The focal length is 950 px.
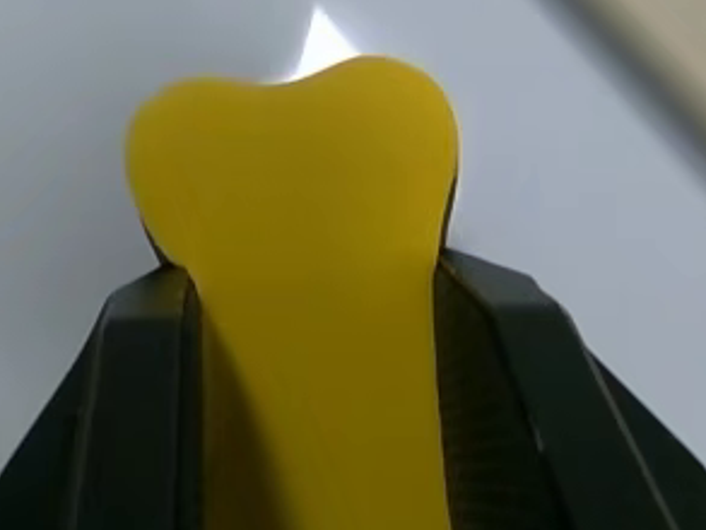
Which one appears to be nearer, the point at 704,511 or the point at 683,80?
the point at 704,511

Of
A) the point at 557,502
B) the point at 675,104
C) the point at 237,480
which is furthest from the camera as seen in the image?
the point at 675,104

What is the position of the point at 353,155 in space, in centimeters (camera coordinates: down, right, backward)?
(-1.1, 0.0, -9.9)

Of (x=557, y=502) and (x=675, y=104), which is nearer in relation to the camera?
(x=557, y=502)

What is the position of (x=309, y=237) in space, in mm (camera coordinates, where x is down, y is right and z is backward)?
(-3, -5, -96)

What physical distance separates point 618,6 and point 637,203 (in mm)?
33

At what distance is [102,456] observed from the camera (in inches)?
2.62

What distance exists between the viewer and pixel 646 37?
6.05 inches

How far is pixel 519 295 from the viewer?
0.294ft

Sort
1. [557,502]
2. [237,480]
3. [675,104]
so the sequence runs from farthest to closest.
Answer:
[675,104], [237,480], [557,502]

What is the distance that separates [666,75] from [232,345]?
0.09 meters

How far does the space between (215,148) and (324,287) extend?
18 millimetres

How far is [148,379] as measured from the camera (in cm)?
7.3

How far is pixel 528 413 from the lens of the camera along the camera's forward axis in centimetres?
7.2

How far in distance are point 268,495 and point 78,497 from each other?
0.03 metres

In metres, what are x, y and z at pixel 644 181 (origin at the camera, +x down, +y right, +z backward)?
(-0.013, 0.043, -0.147)

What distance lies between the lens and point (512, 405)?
75mm

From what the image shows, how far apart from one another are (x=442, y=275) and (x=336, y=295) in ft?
0.04

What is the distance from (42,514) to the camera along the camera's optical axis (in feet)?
0.21

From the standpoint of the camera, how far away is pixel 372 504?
9.5 cm

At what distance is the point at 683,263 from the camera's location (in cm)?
14.5
